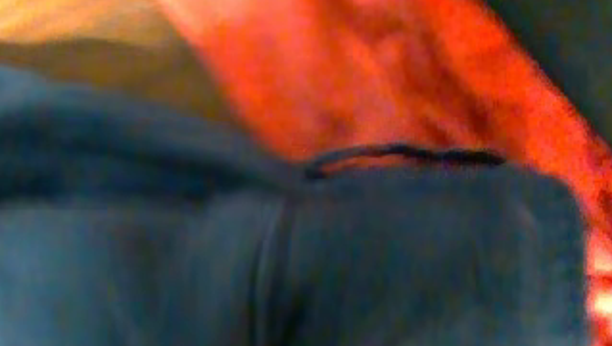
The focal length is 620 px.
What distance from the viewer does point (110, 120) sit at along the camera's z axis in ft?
0.47

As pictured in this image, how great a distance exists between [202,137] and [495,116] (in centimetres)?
6.5

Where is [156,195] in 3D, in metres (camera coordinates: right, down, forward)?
(-0.035, 0.005, 0.142)

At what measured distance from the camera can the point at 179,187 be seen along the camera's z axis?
14.1 centimetres

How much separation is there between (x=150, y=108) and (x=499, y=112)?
0.258 ft

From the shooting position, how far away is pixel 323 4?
0.15 m

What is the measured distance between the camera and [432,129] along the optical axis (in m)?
0.15

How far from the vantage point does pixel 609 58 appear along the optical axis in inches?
5.17

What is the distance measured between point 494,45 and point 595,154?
3.0 cm

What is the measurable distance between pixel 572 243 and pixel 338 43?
0.07 meters

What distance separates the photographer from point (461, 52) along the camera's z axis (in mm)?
139

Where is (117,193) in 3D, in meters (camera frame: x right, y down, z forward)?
(-0.045, 0.005, 0.143)

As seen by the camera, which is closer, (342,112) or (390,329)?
(390,329)

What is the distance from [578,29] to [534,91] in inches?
0.54

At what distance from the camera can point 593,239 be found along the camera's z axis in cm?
14.3

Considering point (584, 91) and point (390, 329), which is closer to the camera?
point (390, 329)

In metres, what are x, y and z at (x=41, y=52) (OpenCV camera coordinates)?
(-0.072, -0.033, 0.163)

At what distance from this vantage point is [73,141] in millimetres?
146

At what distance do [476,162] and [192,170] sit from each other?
6.4cm

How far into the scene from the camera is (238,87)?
155 millimetres

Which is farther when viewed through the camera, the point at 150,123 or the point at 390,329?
the point at 150,123
